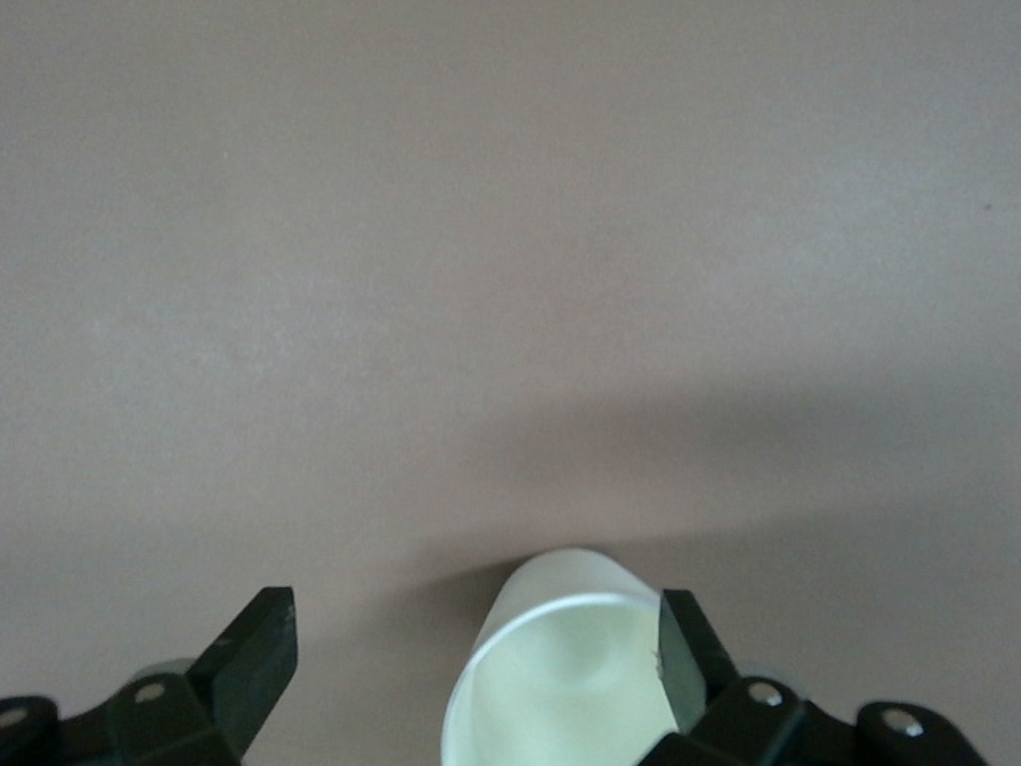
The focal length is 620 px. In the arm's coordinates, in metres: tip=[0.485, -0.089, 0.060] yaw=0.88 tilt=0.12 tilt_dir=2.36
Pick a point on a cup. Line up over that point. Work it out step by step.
Cup: pixel (559, 687)
Where the gripper would land: (486, 561)
Offset right in the image ≈ 0.026 m
Offset up in the image ≈ -0.046 m
Image right, in the arm's axes = (cos(yaw), sin(yaw)) = (cos(0.88), sin(0.88)) = (0.637, 0.771)
Image up, in the arm's axes = (-sin(yaw), cos(yaw)) = (-0.771, 0.637)
Move = offset right · image right + offset up · image up = 0.026 · (0.637, 0.771) + (-0.046) · (-0.771, 0.637) = (0.052, -0.009) m
Target = tip + move = (0.485, -0.089) + (0.052, -0.009) = (0.537, -0.098) m
Length of the move = √(0.052² + (-0.009)²) = 0.053 m
Lined up to begin with (within 0.02 m)? 0.053 ≥ 0.02, so no
